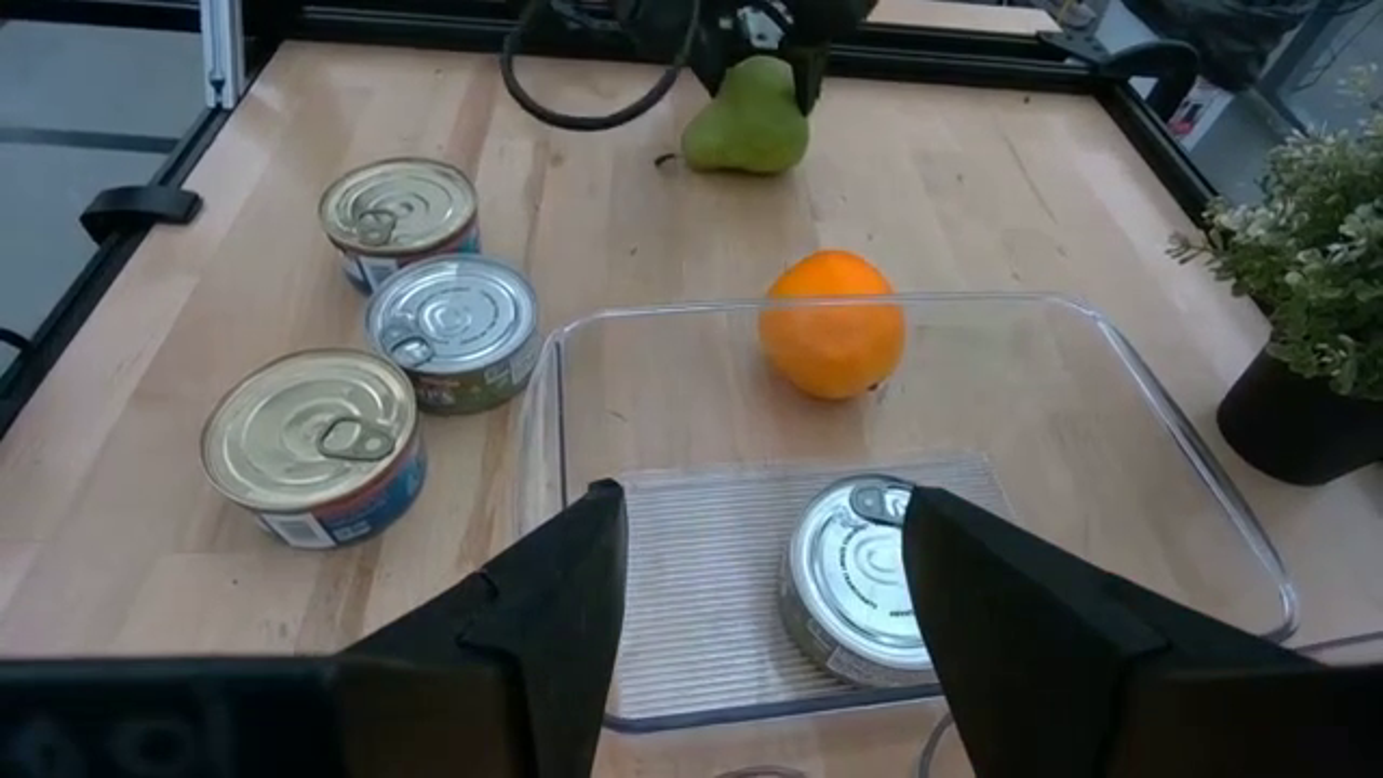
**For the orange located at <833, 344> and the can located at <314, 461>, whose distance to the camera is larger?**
the orange

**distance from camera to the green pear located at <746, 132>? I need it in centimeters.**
47 cm

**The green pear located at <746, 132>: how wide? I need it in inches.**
3 in

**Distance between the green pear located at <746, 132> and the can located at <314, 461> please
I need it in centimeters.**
33 cm

